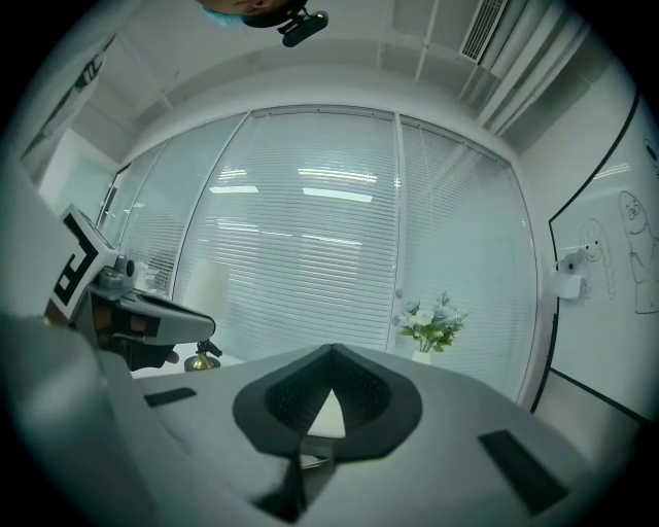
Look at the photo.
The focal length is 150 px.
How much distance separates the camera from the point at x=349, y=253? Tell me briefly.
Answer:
Seen from the camera, the point at x=349, y=253 lies at a depth of 62.9 cm.
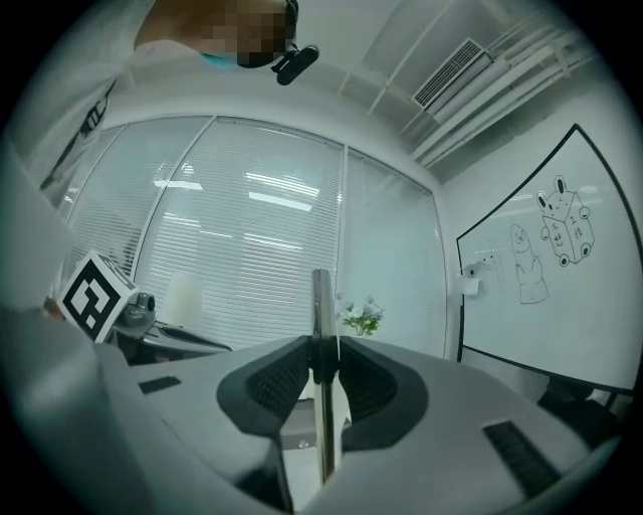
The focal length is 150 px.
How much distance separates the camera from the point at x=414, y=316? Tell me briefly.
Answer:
Seen from the camera, the point at x=414, y=316 lies at a depth of 95.8 cm.
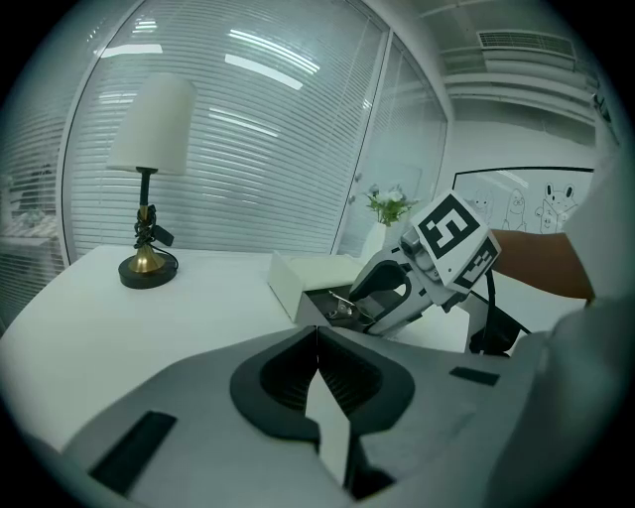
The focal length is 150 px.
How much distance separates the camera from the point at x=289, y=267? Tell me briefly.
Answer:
Seen from the camera, the point at x=289, y=267 lies at a depth of 26.0 cm.
